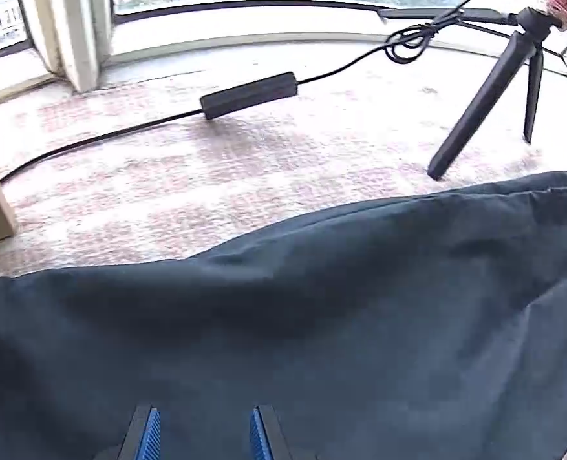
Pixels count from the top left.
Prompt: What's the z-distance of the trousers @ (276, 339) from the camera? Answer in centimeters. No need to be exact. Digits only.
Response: 20

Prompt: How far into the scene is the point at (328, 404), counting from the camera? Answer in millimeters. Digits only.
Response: 196

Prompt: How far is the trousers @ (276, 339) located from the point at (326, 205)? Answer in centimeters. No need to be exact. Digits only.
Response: 10

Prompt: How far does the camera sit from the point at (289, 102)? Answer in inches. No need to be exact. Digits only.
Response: 12

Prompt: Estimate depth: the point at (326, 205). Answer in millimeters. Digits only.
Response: 260

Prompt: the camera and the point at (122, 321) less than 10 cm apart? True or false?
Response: false

